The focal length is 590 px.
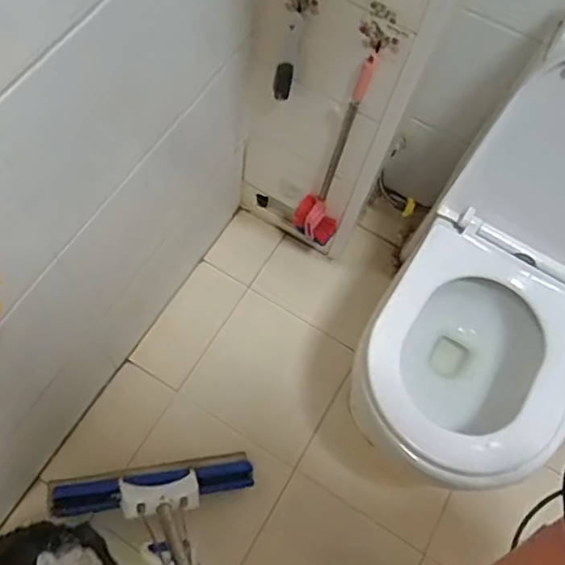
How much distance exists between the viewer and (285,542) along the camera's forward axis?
4.043 ft

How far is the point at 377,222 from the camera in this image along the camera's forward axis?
158.2 centimetres

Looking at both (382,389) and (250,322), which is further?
(250,322)

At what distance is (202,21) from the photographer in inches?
36.38

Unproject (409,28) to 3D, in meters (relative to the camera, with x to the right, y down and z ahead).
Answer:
(0.179, -0.362, 0.853)

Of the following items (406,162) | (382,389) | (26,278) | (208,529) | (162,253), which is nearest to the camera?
(382,389)

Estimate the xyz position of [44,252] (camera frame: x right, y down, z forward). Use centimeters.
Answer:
(-45.0, -5.6, 108.7)

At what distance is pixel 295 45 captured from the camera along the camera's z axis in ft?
3.143

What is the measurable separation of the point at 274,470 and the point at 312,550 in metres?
0.168

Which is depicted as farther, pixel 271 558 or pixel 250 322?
pixel 250 322

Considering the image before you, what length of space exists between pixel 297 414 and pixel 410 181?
2.209 ft

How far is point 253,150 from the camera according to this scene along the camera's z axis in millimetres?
1271

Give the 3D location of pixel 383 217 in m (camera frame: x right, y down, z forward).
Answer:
(0.263, -0.172, 1.588)

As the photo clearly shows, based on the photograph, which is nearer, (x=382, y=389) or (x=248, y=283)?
(x=382, y=389)

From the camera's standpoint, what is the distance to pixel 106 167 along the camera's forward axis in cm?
108.8

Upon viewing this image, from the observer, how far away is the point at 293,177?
4.361 feet

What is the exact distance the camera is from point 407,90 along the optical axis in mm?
1300

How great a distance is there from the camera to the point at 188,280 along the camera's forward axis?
140.4 cm

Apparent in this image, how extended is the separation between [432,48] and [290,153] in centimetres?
33.8

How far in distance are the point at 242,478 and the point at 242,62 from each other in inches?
30.76

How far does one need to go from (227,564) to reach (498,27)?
112.9 cm

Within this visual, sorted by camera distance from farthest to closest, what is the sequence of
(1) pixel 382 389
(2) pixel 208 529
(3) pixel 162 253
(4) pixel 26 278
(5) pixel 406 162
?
(5) pixel 406 162 → (3) pixel 162 253 → (2) pixel 208 529 → (4) pixel 26 278 → (1) pixel 382 389

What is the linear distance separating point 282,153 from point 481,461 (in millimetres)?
702
